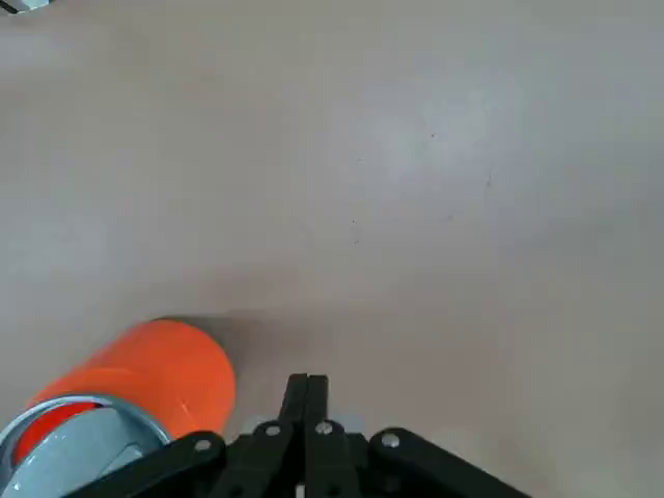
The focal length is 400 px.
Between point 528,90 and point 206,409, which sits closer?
point 206,409

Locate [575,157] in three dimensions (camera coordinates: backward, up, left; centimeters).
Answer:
(-54.2, 12.7, -32.9)

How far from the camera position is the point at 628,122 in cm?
54.0

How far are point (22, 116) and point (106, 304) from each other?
0.26 m

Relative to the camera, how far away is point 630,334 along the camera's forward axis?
0.57 metres

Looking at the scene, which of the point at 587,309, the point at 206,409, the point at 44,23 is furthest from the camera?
the point at 587,309

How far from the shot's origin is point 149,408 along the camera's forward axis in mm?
350

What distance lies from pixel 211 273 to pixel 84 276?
0.17 metres

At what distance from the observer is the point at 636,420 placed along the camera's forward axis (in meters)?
0.59

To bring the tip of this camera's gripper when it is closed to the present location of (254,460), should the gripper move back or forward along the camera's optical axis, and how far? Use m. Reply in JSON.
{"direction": "back", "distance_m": 0.061}

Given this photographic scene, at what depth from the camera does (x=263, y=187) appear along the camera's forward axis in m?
0.53

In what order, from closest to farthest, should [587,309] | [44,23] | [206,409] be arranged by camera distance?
[206,409], [44,23], [587,309]

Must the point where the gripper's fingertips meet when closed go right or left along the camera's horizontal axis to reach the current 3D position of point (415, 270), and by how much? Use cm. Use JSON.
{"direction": "right", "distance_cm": 12.0}

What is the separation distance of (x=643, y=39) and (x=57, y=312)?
85.8 centimetres

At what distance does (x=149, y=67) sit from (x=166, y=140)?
0.09 metres

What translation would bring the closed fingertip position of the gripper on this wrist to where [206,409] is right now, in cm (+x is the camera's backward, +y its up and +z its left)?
(-27.1, -11.5, 12.6)

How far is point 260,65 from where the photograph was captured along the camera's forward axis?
20.10 inches

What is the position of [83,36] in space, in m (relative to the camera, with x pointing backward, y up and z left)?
(-0.497, 0.267, 0.312)

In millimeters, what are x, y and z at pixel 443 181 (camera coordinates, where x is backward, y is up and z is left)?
(-537, 93, -147)

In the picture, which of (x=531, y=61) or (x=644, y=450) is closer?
(x=531, y=61)

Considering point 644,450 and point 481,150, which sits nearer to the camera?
point 481,150

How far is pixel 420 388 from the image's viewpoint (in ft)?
1.85

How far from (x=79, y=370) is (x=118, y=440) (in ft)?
0.28

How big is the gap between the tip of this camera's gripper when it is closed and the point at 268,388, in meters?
0.43

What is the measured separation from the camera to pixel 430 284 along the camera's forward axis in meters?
0.55

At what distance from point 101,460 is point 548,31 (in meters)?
0.69

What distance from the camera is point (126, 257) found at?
0.53 metres
